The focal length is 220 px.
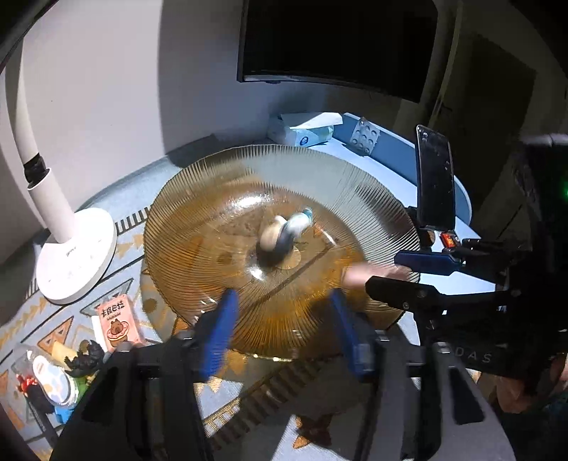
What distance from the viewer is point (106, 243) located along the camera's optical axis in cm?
20.6

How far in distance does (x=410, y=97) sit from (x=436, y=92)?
0.876 meters

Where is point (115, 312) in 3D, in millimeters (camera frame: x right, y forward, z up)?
(-159, 155, -73)

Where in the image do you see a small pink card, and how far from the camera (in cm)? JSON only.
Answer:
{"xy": [115, 323], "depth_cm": 14.8}

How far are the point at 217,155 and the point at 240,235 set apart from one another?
10.5 centimetres

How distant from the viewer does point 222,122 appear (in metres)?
0.368

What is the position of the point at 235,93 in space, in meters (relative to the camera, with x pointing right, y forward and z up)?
(-0.087, 0.340, 0.271)

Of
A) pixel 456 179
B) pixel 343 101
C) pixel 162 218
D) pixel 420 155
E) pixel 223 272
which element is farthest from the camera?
pixel 343 101

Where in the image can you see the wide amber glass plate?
[199,199]

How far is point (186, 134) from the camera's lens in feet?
1.090

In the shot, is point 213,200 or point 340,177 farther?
point 340,177

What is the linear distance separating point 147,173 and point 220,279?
0.811 ft

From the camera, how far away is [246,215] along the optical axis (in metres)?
0.281

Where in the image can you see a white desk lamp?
[75, 255]

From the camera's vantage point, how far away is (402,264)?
16.6 centimetres

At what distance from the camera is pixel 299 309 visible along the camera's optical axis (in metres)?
0.207

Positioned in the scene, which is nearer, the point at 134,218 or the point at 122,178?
the point at 134,218

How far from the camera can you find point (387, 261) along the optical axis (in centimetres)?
22.3

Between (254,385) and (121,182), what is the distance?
1.170ft

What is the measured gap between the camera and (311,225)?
0.946 ft
